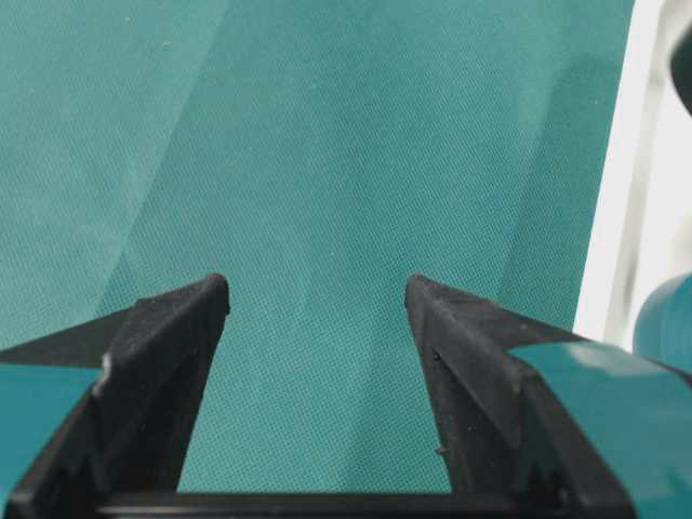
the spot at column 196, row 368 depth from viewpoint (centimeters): 13.8
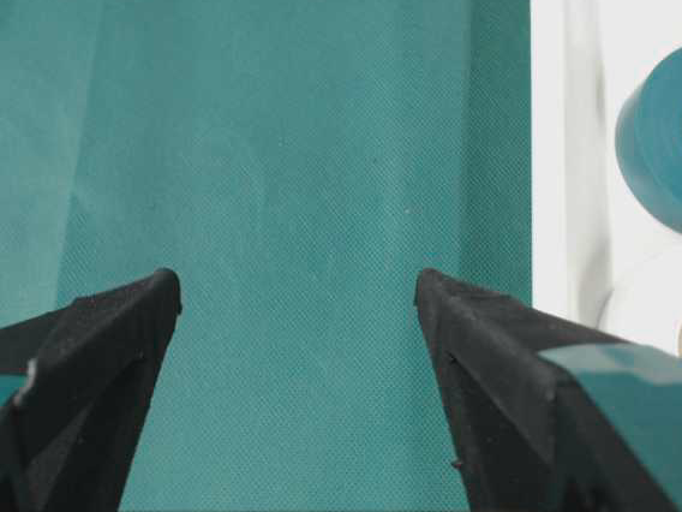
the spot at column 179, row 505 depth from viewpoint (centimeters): 24.9
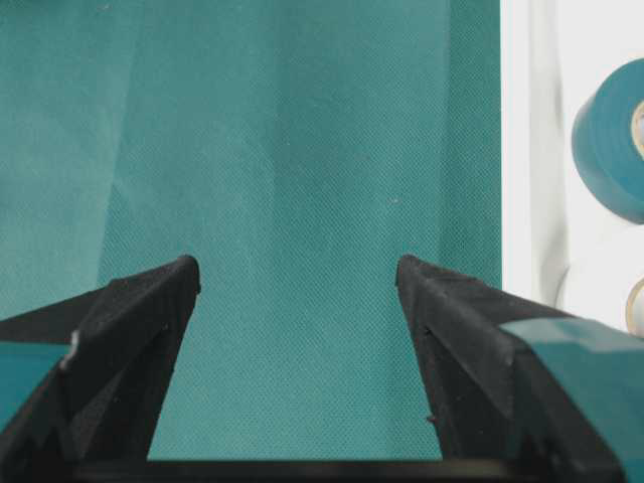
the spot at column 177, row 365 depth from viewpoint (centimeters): 25.6
